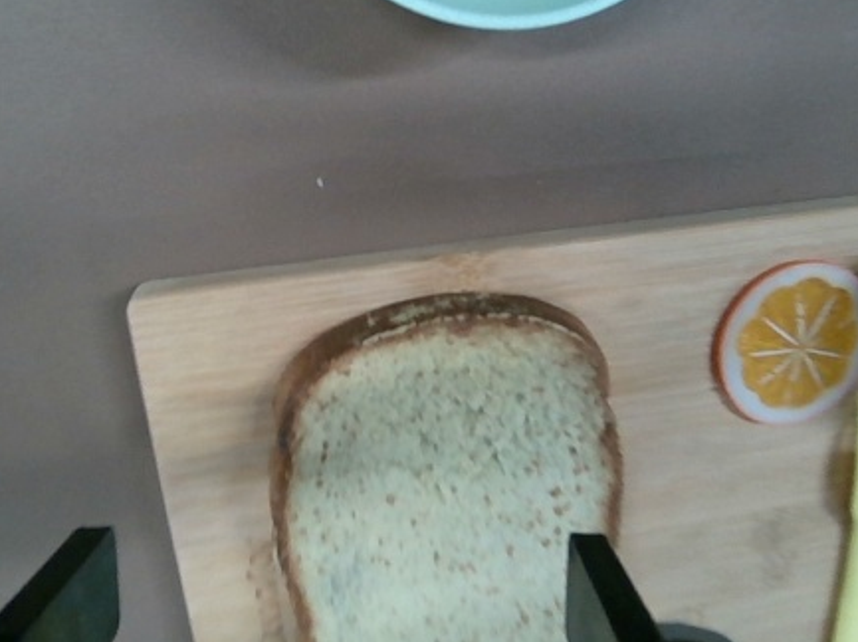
Q1. Would turning the camera right swing it away from or toward the orange slice near (791,339)? Return JSON.
A1. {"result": "toward"}

Q2. Is the strip of image to the left of the orange slice near (791,339) wider than the strip to its right? Return JSON.
A2. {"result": "yes"}

